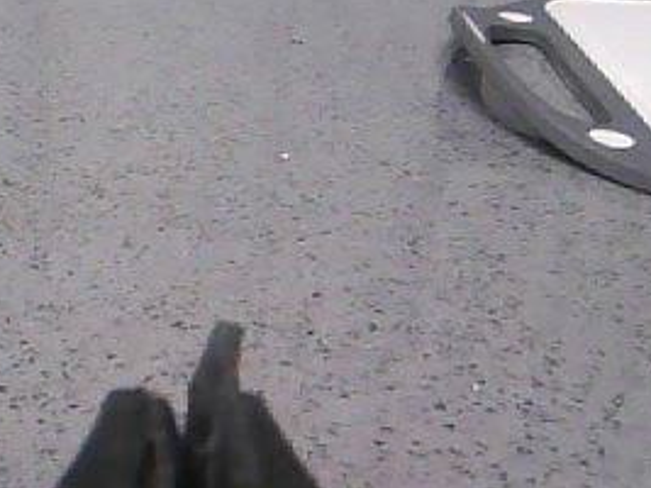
**What's the depth of the point at (308, 130) in this frame?**
Approx. 42 centimetres

**Distance from camera to the point at (481, 247) minus distance to the point at (444, 352): what is it?**
Approx. 5 centimetres

**Estimate how far from the lens the point at (332, 479) is.**
Approx. 25 centimetres

**I'd like to know the distance between the point at (481, 247) and the point at (332, 479).**
Approx. 12 centimetres

**What's the depth of the point at (225, 191) in this frame?**
Approx. 37 centimetres

**depth from camera for the point at (232, 191)**
Approx. 37 centimetres

**Measure the point at (232, 191) to the point at (308, 130), straight line.**
Approx. 6 centimetres

**Find the depth of the point at (537, 369).**
Approx. 30 centimetres

